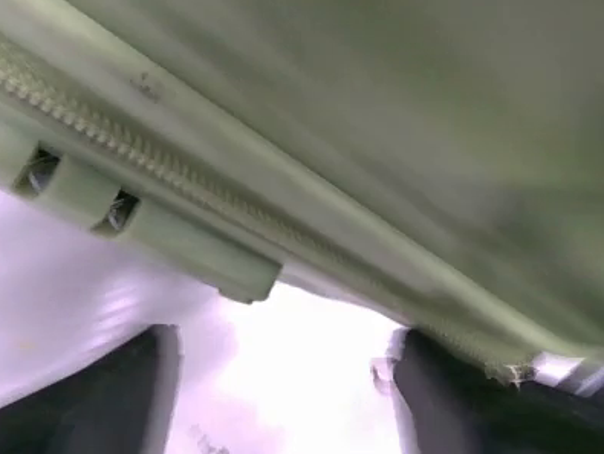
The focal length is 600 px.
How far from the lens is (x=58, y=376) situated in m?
0.212

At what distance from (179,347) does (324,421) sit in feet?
0.275

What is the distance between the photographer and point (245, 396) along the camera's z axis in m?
0.254

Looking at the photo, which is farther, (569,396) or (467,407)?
(569,396)

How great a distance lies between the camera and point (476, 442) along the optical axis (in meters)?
0.087

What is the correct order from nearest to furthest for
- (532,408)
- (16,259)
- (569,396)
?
(532,408) < (16,259) < (569,396)

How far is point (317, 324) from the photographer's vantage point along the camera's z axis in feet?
0.899

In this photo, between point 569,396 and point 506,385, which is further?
point 569,396

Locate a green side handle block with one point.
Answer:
[87,187]

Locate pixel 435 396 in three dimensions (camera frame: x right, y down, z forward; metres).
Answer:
(0.026, 0.034, 0.116)

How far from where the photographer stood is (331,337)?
0.914 ft

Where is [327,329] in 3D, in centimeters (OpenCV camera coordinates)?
(1.2, 4.8, 27.7)

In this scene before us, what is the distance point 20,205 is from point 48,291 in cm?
3.1

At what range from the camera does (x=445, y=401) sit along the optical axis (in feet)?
0.350

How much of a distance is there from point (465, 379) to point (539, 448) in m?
0.033

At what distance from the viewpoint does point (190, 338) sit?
0.240 meters

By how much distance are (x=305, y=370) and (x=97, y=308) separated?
0.326 feet

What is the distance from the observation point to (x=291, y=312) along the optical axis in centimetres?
26.6
